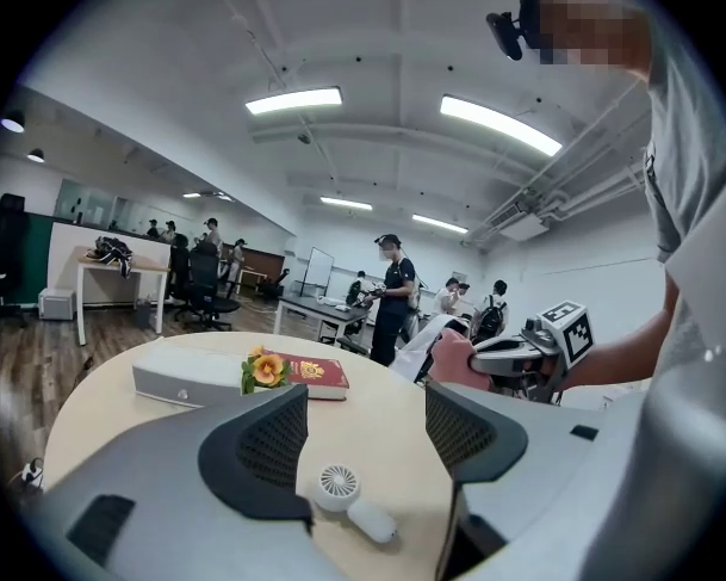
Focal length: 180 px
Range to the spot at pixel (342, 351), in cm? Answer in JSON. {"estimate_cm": 87.1}
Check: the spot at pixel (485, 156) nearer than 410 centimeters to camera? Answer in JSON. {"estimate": true}
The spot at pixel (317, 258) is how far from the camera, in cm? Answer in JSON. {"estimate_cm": 448.7}
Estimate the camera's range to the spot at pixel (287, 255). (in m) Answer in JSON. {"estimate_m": 5.441}
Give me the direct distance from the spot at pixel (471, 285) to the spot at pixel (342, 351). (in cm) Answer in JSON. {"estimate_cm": 500.9}
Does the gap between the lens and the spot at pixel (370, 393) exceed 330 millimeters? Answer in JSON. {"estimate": true}
